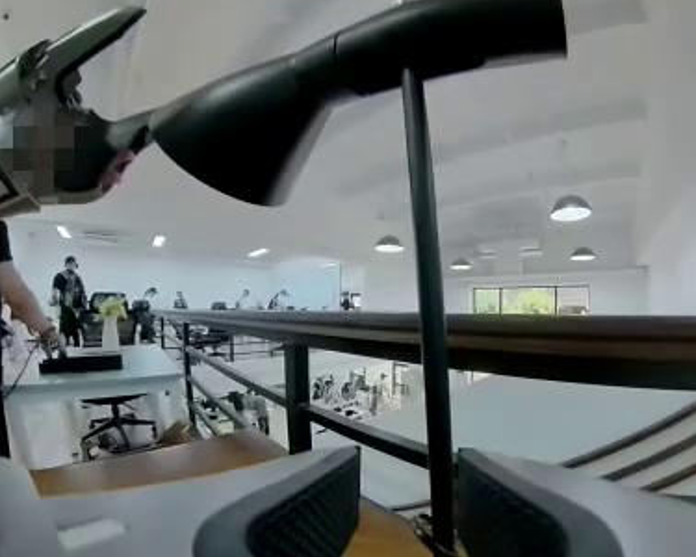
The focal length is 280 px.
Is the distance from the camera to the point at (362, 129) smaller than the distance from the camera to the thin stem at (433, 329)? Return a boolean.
False

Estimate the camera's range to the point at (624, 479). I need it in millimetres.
841 mm

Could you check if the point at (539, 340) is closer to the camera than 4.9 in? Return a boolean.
False

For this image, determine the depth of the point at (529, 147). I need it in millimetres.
3598 mm

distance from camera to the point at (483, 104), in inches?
123.4 in

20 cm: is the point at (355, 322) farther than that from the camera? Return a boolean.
True

